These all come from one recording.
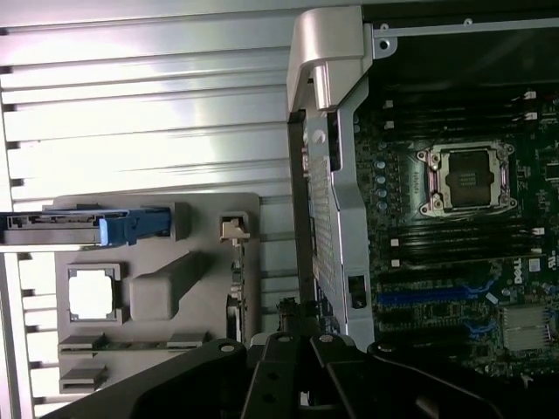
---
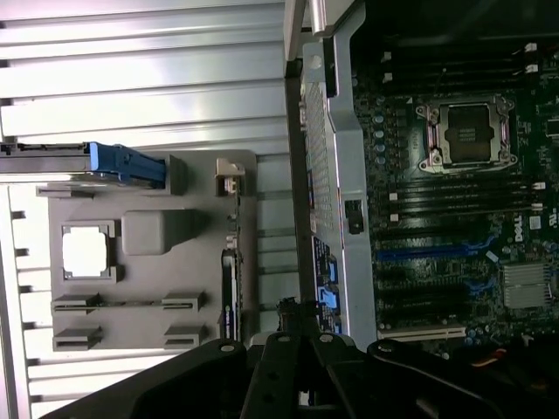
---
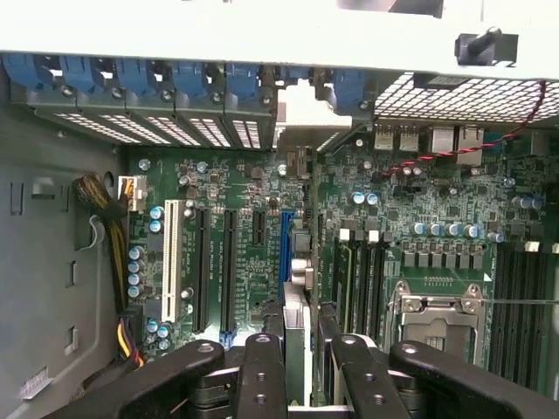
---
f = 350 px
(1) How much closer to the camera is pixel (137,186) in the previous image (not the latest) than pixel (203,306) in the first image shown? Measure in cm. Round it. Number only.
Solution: 8
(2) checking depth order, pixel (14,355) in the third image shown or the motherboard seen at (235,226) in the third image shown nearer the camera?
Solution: pixel (14,355) in the third image shown
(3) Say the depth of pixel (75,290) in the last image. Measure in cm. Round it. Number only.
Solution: 20
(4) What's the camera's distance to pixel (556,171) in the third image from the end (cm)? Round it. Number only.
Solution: 35
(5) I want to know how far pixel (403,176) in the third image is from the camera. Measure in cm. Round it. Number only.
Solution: 25
